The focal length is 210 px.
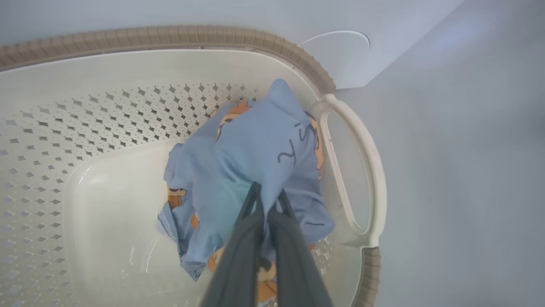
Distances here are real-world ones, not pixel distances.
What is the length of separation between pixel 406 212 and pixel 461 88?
0.260 m

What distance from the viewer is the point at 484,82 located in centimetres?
37.8

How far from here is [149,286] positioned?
0.220m

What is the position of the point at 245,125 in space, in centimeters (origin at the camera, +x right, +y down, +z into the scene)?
(-1.2, -1.2, 10.6)

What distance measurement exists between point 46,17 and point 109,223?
0.207m

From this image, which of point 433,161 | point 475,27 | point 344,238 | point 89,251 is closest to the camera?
point 344,238

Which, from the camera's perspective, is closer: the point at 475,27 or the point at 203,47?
the point at 203,47

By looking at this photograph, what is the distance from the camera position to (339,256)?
0.446 ft

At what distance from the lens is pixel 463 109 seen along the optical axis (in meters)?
0.351

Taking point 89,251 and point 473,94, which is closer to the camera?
point 89,251

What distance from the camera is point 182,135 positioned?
0.228m

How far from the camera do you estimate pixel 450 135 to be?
13.04 inches

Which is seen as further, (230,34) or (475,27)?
(475,27)

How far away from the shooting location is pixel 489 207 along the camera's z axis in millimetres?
313

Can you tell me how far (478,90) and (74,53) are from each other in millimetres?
560

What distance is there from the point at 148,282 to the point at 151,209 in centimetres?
7.7

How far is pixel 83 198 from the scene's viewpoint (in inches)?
8.71

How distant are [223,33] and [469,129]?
1.387 ft

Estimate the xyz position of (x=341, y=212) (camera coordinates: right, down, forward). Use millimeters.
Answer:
(46, 41, 135)

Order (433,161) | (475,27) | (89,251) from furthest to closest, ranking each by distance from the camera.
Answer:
(475,27), (433,161), (89,251)

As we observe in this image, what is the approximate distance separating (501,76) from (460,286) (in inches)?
16.07

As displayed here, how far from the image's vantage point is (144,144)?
22.7cm

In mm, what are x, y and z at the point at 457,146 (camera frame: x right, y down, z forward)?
(301, -4, 329)
